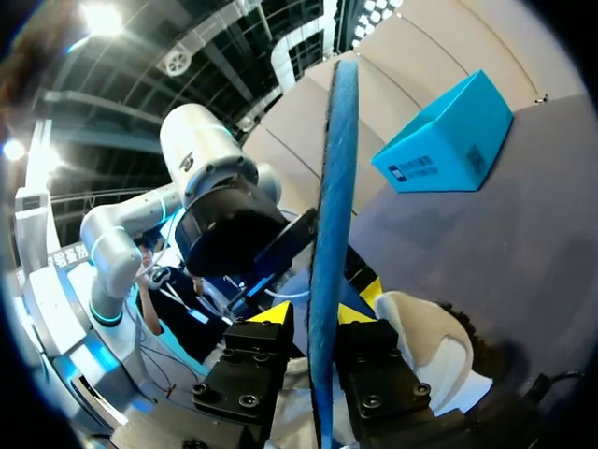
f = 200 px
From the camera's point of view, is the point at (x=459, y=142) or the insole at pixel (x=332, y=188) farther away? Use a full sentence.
Depth comparison of the insole at pixel (x=332, y=188) and the point at (x=459, y=142): the farther is the point at (x=459, y=142).
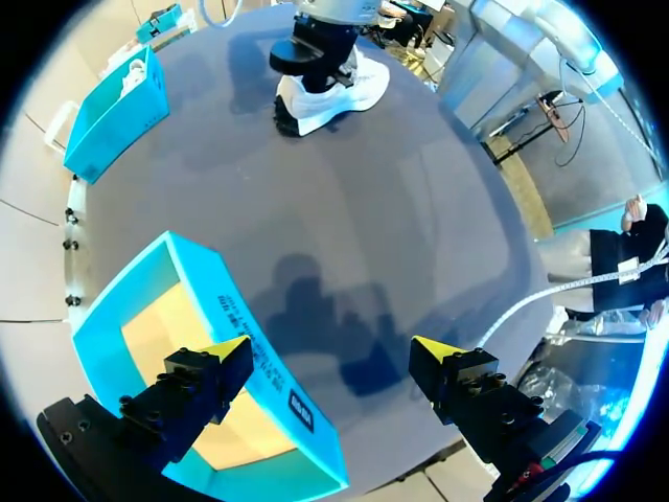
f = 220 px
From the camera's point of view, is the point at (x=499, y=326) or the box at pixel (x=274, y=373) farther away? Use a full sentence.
Depth comparison of the box at pixel (x=274, y=373) and the point at (x=499, y=326): the farther is the point at (x=499, y=326).
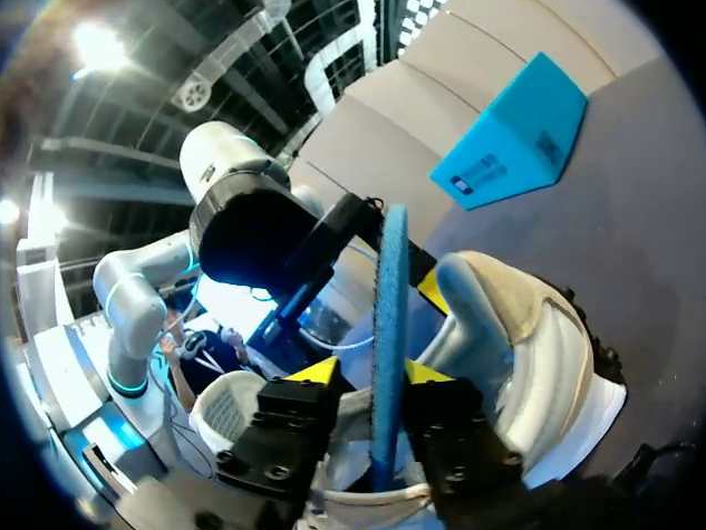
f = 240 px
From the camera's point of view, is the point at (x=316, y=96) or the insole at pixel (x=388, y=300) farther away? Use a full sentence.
Depth comparison of the insole at pixel (x=388, y=300) and the point at (x=316, y=96): the farther is the point at (x=316, y=96).
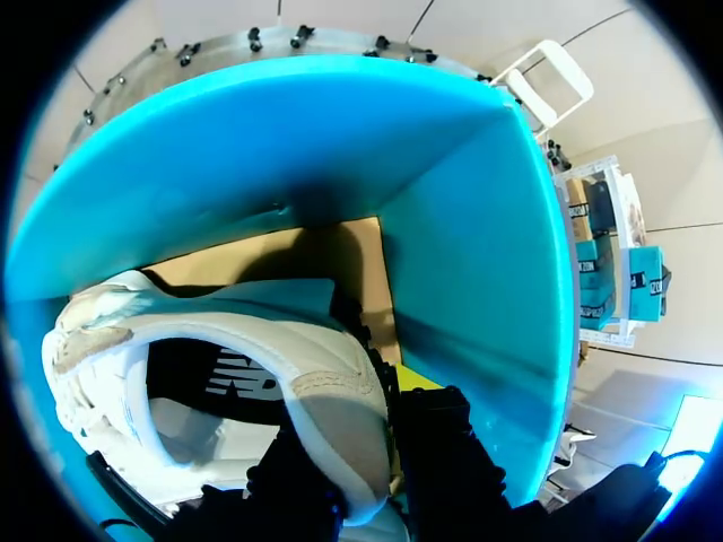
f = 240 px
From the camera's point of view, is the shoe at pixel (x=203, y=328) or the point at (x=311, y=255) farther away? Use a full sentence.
Depth comparison of the point at (x=311, y=255) and the shoe at pixel (x=203, y=328): the farther is the point at (x=311, y=255).
